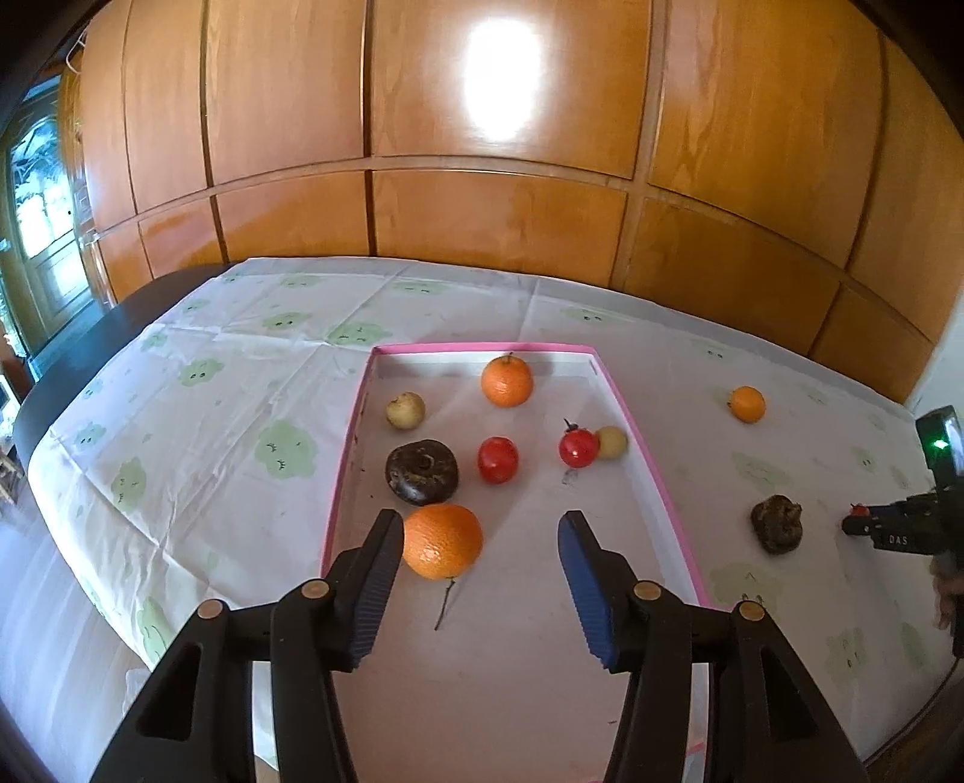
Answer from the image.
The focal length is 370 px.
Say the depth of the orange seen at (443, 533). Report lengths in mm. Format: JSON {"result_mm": 164}
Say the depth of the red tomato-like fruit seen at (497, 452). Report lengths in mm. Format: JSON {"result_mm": 221}
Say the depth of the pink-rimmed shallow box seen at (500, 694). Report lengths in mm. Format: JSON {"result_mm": 141}
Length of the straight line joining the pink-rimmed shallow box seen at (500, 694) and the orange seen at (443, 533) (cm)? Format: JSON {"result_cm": 8.6}
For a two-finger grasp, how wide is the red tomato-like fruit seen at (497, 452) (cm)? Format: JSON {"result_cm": 2.5}
